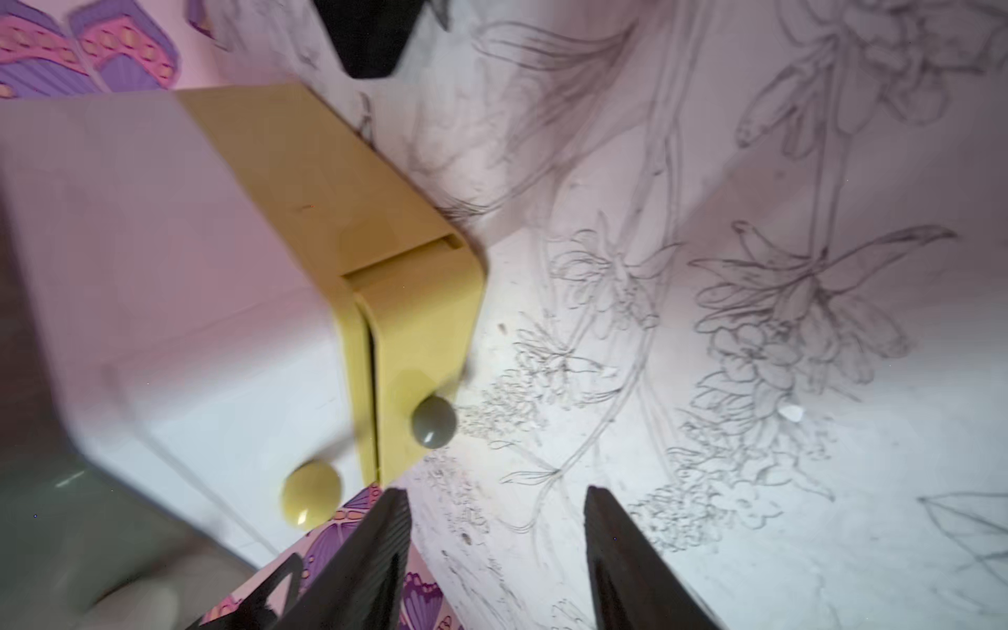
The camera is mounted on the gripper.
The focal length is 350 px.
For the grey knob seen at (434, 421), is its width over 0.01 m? Yes
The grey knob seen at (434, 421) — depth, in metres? It's roughly 0.206 m from the lens.
